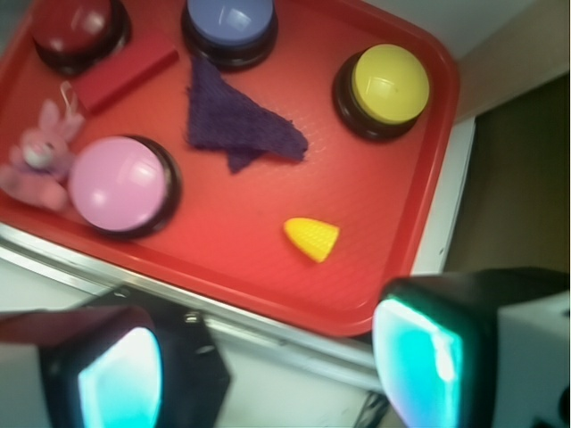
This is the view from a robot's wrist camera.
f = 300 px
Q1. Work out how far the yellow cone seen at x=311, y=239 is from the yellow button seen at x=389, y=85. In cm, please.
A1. 14.2 centimetres

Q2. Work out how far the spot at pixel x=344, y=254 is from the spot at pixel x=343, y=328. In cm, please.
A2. 6.4 centimetres

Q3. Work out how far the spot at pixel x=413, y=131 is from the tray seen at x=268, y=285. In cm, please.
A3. 19.8 centimetres

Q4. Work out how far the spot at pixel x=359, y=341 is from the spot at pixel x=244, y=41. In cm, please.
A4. 27.1 centimetres

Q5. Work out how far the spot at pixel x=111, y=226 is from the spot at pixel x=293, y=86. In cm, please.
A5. 19.3 centimetres

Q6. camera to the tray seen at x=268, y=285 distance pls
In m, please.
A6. 0.254 metres

